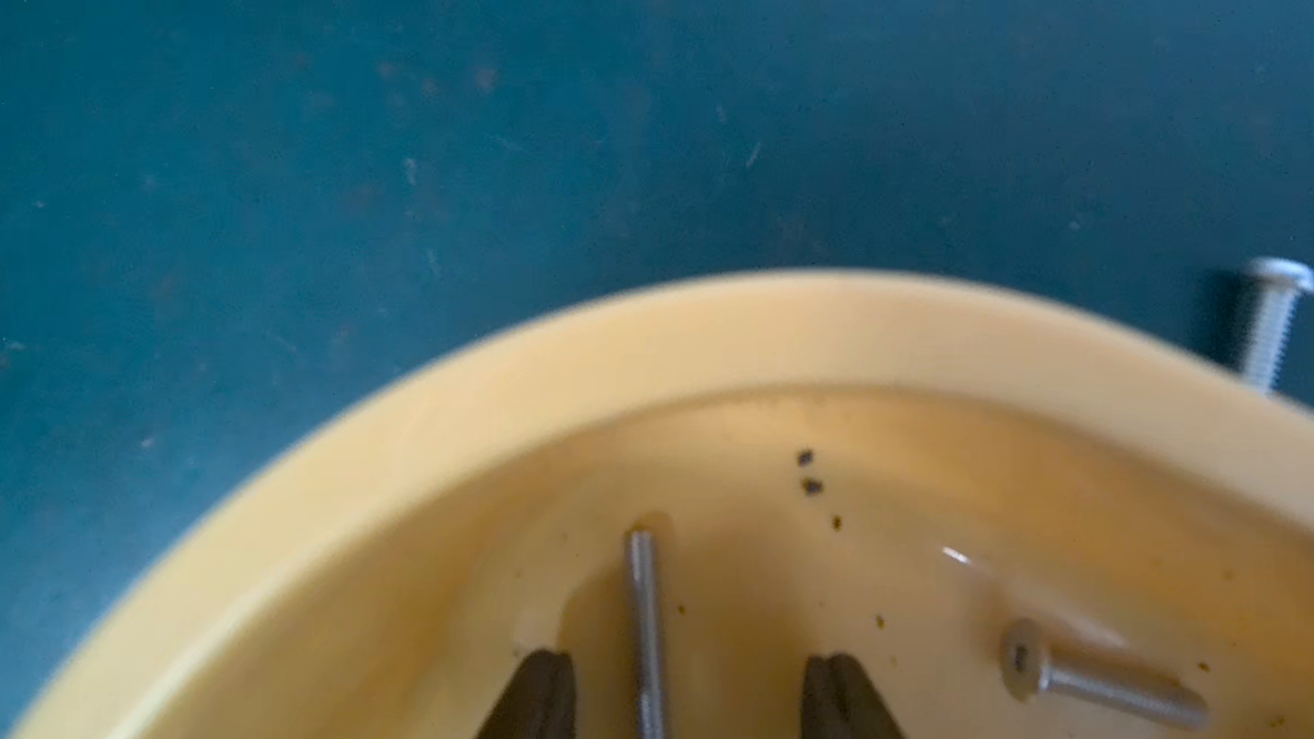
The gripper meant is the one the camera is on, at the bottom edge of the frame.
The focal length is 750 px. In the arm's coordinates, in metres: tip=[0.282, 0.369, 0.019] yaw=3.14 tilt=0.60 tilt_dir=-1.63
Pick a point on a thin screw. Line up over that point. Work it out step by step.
Thin screw: at (653, 698)
Where the gripper would land: (673, 702)
Offset right in the image ≈ -0.002 m
Offset up in the image ≈ 0.000 m
Image right, in the arm's axes = (cos(yaw), sin(yaw)) = (cos(3.14), sin(3.14)) = (-1.000, 0.002)
Image up, in the arm's axes = (-sin(yaw), cos(yaw)) = (-0.002, -1.000)
Move = offset right × image right + offset up × image up = -0.002 × (-1.000, 0.002) + 0.000 × (-0.002, -1.000) = (0.002, 0.000) m
New position = tip + move = (0.282, 0.369) + (0.002, 0.000) = (0.284, 0.369) m
Length of the move = √(0.002² + 0.000²) = 0.002 m
Lined up to begin with (within 0.02 m)? 0.002 < 0.02, so yes
